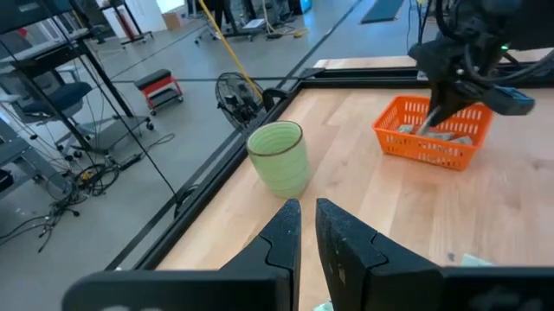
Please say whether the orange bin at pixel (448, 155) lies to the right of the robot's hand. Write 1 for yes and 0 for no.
1
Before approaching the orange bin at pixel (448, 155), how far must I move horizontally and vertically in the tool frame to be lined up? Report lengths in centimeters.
It's 23.2cm right and 7.6cm down.
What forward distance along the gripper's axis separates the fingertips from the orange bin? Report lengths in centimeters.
Roughly 28.1cm ahead of the tips.
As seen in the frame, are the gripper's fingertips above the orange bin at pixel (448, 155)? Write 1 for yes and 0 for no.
0.
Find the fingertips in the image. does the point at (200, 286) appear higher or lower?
The point at (200, 286) is lower in the image.
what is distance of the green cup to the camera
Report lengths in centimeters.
Somewhere near 45.1cm.
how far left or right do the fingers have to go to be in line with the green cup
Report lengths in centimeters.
Looks like 1.7cm left.
